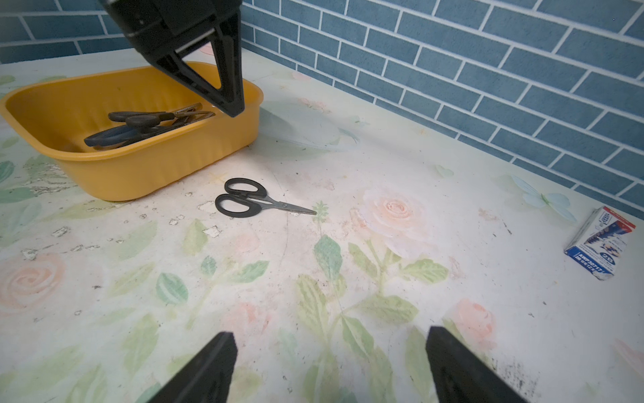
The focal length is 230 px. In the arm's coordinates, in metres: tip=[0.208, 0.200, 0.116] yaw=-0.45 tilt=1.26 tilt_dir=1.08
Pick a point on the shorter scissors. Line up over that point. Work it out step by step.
Shorter scissors: pixel (240, 196)
Going straight down, the gripper lands at: (304, 390)
Gap right in the picture ≈ -0.096 m
Gap up in the picture ≈ 0.177 m
Picture right, in the arm's axes = (cos(yaw), sin(yaw)) = (cos(-0.45), sin(-0.45)) = (0.900, -0.435)
Picture up, in the arm's axes = (-sin(yaw), cos(yaw)) = (0.435, 0.900)
Move = gap right * picture right + gap up * picture up = -0.096 * (0.900, -0.435) + 0.177 * (0.435, 0.900) = (-0.009, 0.201) m
Goal = tip + move = (0.208, 0.200) + (-0.009, 0.201) = (0.199, 0.401) m
Length of the move = sqrt((-0.009)^2 + 0.201^2) = 0.201 m
Lined up before the move (within 0.02 m)? 0.201 >= 0.02, so no
